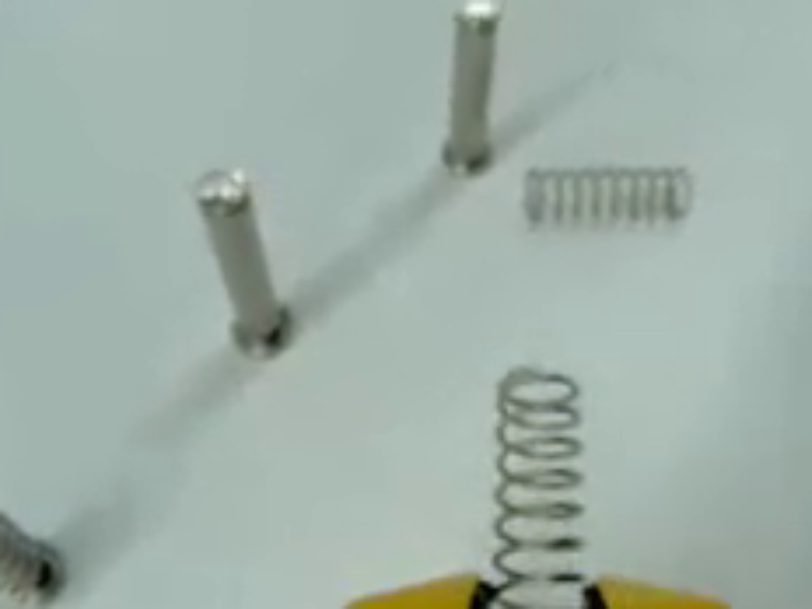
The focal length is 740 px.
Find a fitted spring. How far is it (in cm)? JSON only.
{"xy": [589, 197], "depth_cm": 24.1}
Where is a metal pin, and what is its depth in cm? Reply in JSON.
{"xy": [222, 197], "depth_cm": 15.1}
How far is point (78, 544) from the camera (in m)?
0.15
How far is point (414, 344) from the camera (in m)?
0.20
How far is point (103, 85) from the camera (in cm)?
25.4
